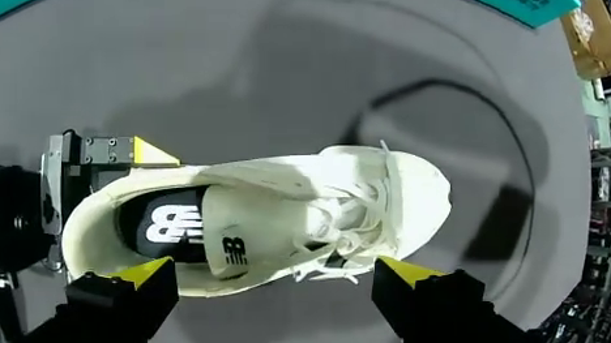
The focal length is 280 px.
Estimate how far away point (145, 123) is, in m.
0.227
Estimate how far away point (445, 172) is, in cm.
26.1
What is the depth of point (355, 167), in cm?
17.9
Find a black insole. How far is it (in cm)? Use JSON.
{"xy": [159, 222], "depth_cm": 18.4}
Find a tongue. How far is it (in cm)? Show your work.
Position in the image: (252, 227)
Edge pixels: (204, 232), (324, 232)
Span in the image = 324 - 204 = 120 px
Actual span: about 7.2 cm
Depth = focal length * actual span / span in the image = 280 * 7.2 / 120 = 16.8 cm
